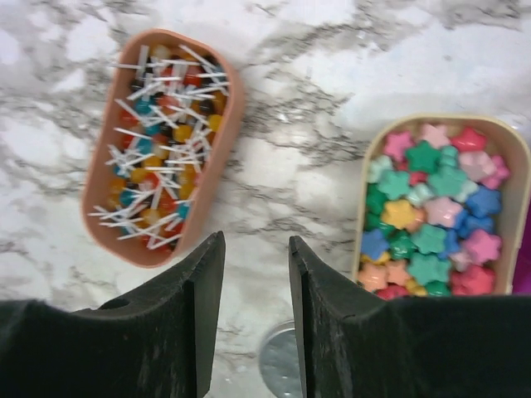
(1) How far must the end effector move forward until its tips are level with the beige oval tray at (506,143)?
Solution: 8.2 cm.
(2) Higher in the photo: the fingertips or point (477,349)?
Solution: The fingertips.
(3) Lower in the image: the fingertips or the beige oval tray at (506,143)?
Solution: The fingertips.
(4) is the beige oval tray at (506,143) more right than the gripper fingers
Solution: Yes.
